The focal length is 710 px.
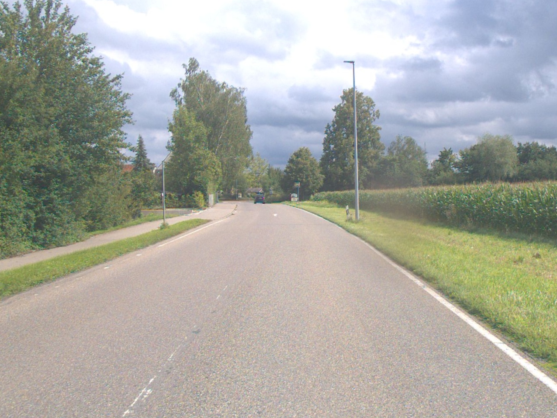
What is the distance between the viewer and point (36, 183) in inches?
1095

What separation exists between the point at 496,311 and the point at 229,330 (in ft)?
11.1

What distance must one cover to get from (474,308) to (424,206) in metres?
36.2

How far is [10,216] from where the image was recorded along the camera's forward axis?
78.4 ft

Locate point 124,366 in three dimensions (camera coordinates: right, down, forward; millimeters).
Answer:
(-1354, 1322, 6345)

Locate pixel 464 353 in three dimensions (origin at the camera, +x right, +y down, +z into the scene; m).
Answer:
(1.78, 1.32, 6.69)

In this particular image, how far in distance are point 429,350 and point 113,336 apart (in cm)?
333

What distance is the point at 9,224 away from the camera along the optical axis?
2385 centimetres

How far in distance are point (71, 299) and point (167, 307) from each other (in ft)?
5.97

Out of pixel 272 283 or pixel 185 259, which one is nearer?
pixel 272 283

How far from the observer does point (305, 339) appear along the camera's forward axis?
7.42 metres

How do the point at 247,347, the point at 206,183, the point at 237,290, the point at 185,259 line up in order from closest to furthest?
the point at 247,347 → the point at 237,290 → the point at 185,259 → the point at 206,183

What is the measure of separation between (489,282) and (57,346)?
21.2 feet

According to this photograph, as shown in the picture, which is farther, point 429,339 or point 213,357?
point 429,339

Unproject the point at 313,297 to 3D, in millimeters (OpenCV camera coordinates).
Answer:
(520, 1222, 10306)

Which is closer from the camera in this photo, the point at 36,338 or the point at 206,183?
the point at 36,338

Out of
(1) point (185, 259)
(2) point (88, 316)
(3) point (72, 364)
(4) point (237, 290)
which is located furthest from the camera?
(1) point (185, 259)

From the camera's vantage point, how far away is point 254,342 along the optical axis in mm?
7118

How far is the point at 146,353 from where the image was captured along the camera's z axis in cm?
684

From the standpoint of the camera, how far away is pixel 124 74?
98.5ft

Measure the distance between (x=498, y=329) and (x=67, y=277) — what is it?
8808 mm

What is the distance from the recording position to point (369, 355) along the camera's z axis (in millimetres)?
6584

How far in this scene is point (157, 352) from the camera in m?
6.88
